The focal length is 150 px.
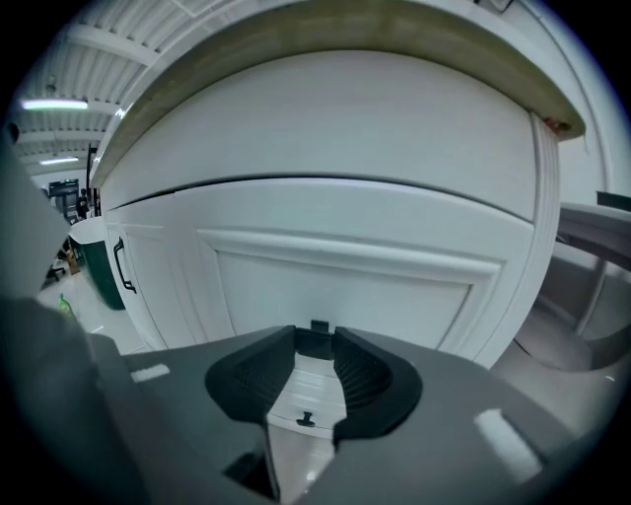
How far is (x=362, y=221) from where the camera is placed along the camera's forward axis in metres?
0.07

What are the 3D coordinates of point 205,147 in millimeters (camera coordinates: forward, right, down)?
(82, -83, -78)

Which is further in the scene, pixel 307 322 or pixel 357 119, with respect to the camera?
pixel 307 322

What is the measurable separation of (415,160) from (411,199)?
0.068ft

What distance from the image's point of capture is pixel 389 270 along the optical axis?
0.292ft

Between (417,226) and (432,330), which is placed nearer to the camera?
(417,226)

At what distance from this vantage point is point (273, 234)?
91 millimetres

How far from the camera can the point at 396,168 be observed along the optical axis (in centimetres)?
6.4

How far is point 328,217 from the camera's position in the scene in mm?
76

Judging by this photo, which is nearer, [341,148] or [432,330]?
[341,148]

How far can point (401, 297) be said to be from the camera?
0.278 feet

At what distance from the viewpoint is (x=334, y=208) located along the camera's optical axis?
2.88 inches

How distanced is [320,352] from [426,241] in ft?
0.37

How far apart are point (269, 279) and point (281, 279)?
0.01 m

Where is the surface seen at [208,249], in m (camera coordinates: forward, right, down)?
(0.105, -0.088, -0.003)

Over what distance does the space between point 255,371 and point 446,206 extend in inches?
5.72

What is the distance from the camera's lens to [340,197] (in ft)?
0.23
